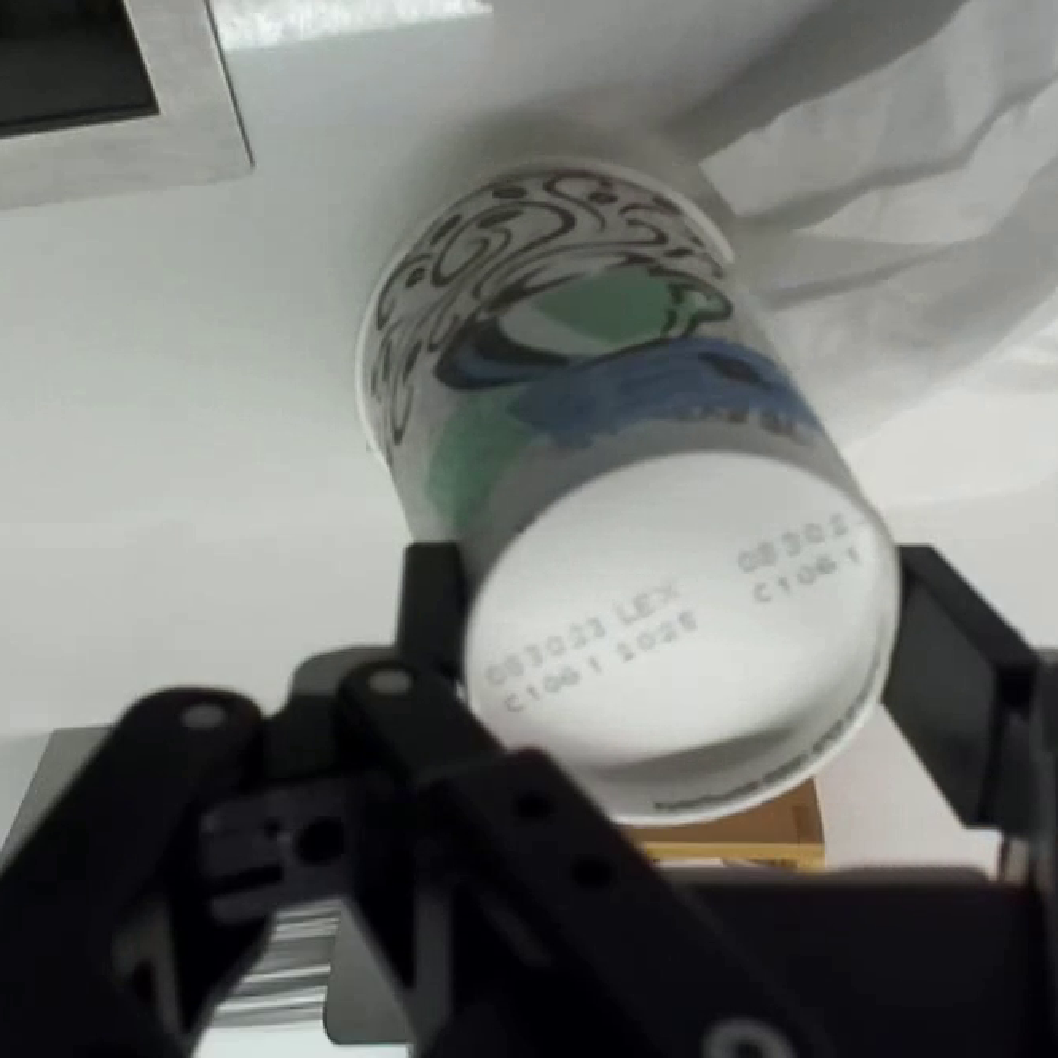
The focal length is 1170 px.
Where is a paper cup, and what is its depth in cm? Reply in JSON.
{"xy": [603, 446], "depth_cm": 15.3}
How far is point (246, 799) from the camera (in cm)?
11.1
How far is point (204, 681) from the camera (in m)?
0.375
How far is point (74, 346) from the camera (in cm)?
30.1
